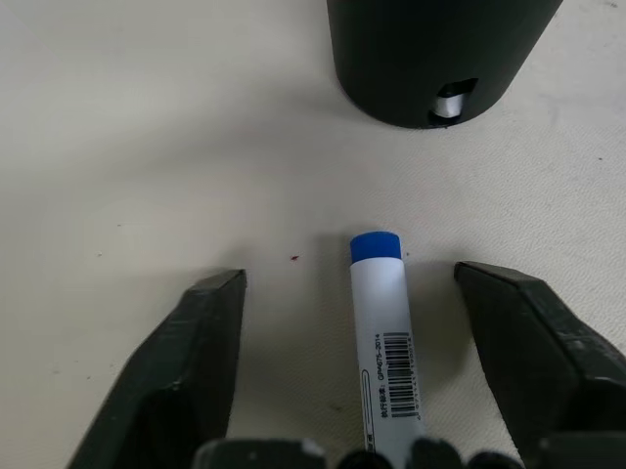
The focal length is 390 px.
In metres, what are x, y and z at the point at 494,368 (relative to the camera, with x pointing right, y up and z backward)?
(0.037, -0.027, -0.079)

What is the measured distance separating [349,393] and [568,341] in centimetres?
5.1

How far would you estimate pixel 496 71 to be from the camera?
10.2 centimetres

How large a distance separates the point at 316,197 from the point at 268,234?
0.060 feet

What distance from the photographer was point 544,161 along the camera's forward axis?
11.9 cm

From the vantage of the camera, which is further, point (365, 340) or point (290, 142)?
point (290, 142)

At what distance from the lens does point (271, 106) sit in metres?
0.129

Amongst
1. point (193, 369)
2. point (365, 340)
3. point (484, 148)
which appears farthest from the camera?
point (484, 148)

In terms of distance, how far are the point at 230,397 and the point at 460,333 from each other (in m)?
0.059

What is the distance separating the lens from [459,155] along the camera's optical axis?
0.390 feet

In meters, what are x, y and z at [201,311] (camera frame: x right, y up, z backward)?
(-0.021, -0.014, -0.072)

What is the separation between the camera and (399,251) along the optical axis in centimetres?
9.8

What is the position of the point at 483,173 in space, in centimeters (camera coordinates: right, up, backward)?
(5.2, 1.9, -11.8)

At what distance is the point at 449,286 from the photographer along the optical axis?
0.343 ft

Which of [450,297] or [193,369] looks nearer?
[193,369]

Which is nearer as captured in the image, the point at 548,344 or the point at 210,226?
the point at 548,344

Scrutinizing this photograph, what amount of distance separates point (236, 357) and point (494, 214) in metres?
0.083

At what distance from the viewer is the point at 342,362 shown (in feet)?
0.321

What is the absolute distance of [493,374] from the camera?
0.079 metres

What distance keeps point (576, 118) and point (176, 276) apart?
13.2 centimetres

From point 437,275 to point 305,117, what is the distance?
0.213ft

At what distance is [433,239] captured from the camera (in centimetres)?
11.0

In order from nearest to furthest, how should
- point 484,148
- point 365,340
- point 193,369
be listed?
point 193,369
point 365,340
point 484,148
